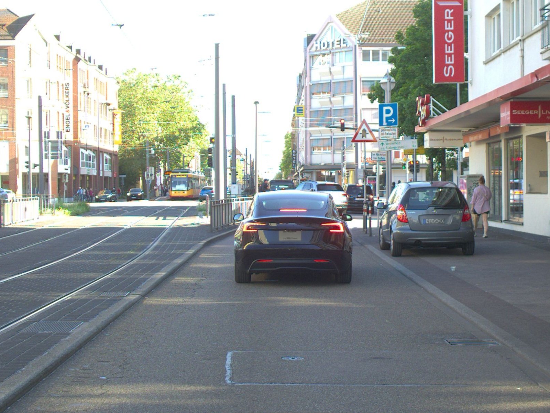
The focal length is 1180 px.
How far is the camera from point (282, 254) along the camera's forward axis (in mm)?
17465

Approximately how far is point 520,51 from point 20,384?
2648cm

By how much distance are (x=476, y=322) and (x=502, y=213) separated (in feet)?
78.1

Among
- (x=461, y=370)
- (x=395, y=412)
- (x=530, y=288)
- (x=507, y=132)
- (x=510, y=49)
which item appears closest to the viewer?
(x=395, y=412)

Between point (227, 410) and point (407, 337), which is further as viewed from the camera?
point (407, 337)

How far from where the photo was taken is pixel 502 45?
120 feet

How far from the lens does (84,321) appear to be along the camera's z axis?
12682 mm

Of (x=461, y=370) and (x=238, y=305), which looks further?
(x=238, y=305)

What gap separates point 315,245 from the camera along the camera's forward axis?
1738cm

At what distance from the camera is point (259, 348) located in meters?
11.1

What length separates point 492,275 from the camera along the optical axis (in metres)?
19.6

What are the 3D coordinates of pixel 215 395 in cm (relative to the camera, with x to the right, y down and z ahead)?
(-43, 137, 860)

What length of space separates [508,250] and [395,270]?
19.8 feet

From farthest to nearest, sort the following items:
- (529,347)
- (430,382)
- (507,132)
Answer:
(507,132) > (529,347) > (430,382)

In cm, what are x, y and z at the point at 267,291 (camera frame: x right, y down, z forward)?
(-11, 124, 1725)

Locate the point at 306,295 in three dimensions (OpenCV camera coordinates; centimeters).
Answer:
(44, 125, 1666)

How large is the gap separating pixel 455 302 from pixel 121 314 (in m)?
4.64

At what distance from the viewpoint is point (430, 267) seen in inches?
861

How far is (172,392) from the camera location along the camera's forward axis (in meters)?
8.70

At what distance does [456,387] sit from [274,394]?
4.76ft

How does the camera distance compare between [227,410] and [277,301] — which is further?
[277,301]

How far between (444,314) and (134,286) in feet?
15.9

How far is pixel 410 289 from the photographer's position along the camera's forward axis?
17652 mm
